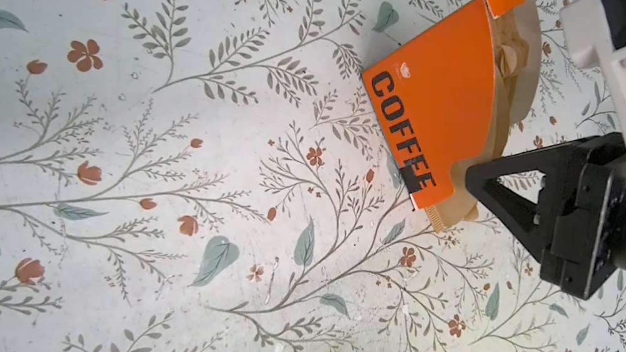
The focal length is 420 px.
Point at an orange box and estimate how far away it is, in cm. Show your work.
Location: (436, 107)
Edge pixels: (388, 144), (538, 77)
Span in the image = √((538 − 388)² + (144 − 77)²) = 164 px
Actual span ≈ 11.5 cm
Depth = focal length × actual span ÷ span in the image = 420 × 11.5 ÷ 164 = 29.5 cm
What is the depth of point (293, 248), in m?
0.286
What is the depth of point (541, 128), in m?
0.449
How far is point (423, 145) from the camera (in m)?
0.310
